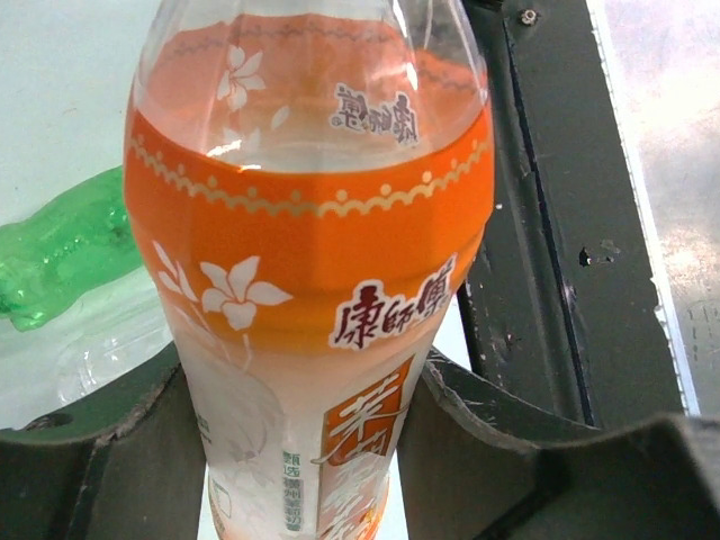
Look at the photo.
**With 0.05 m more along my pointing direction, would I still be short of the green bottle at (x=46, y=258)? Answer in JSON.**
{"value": true}

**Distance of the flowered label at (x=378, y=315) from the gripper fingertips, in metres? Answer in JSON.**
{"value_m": 0.083}

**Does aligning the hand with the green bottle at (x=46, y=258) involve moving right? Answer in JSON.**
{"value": false}

